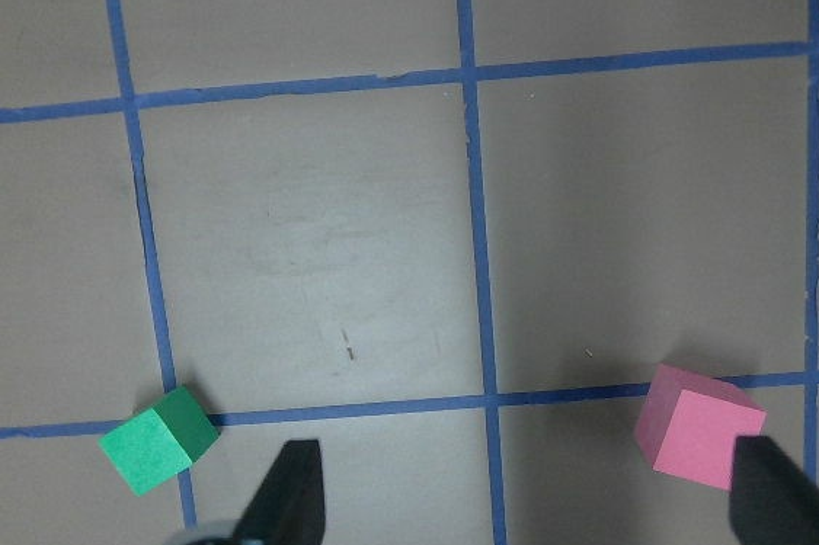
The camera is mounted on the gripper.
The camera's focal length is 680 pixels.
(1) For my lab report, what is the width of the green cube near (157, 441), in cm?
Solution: 4.9 cm.
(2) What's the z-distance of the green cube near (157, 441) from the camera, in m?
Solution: 0.460 m.
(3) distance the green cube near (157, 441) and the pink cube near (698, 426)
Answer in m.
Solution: 0.362 m.
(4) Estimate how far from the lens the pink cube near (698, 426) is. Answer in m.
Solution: 0.446 m.
